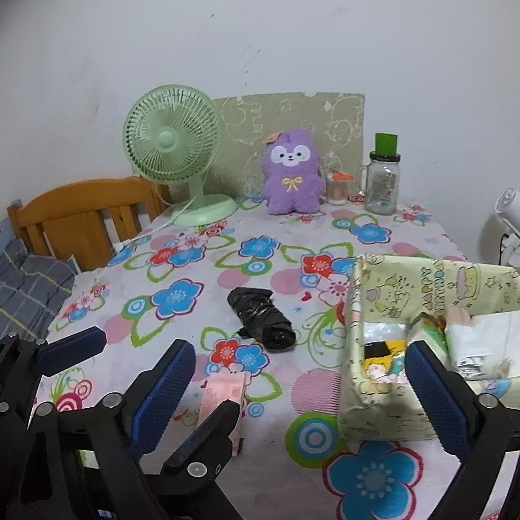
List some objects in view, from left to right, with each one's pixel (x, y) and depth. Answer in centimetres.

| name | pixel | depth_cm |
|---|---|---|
| green electric fan | [172, 134] | 43.3 |
| black plastic bag roll | [261, 320] | 29.2 |
| purple plush toy | [290, 162] | 58.5 |
| glass jar | [379, 180] | 56.5 |
| yellow snack package | [384, 361] | 22.9 |

